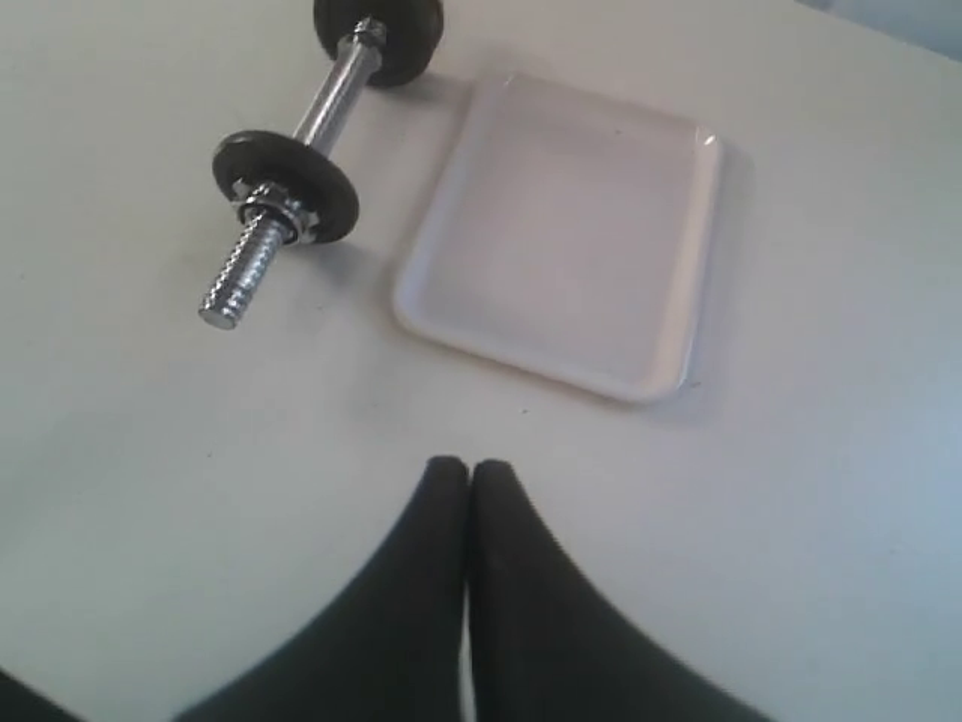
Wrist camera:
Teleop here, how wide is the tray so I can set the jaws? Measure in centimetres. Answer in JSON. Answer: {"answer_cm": 20.3}
